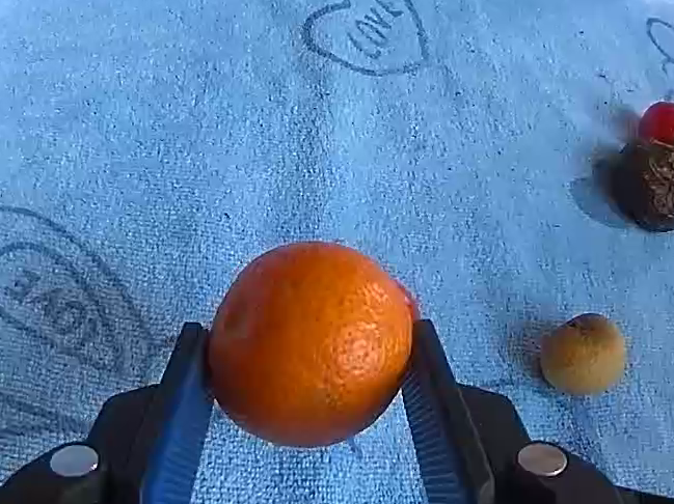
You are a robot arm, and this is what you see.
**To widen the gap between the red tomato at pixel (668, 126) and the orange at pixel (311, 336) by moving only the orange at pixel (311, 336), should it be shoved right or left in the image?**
left

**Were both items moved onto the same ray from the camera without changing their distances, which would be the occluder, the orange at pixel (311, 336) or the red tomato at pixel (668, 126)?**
the orange

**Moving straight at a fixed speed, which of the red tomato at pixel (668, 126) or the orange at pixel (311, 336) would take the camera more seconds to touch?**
the red tomato

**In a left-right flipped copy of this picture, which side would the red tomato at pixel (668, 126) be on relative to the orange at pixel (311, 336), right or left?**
left

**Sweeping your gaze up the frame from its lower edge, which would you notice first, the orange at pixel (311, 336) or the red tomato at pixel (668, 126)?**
the orange

